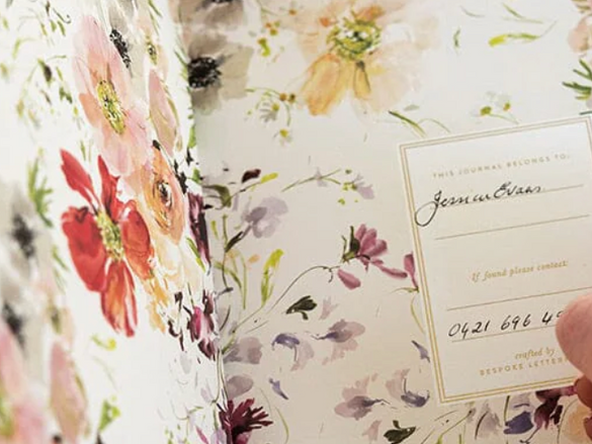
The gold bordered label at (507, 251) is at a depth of 0.509 metres.
